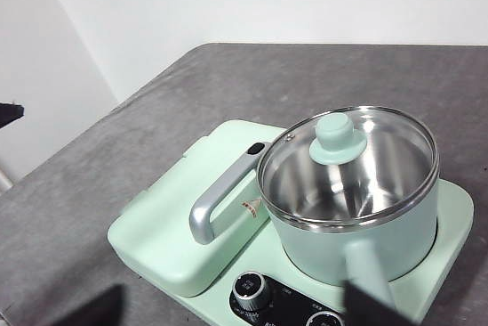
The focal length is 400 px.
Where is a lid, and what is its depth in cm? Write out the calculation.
Pixel: (349, 168)
Endpoints: (261, 189), (435, 148)
Span in the image = sqrt((435 - 261)**2 + (189 - 148)**2) = 179 px
True span ~ 14.9 cm
Distance from the camera = focal length * true span / span in the image = 400 * 14.9 / 179 = 33.3 cm
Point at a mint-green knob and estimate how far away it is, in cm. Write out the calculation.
Pixel: (340, 142)
Endpoints: (337, 112), (337, 164)
Span in the image = 164 - 112 = 52 px
True span ~ 4.3 cm
Distance from the camera = focal length * true span / span in the image = 400 * 4.3 / 52 = 33.1 cm
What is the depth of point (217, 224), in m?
0.43
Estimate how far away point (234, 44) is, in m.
1.03
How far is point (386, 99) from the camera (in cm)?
64.8
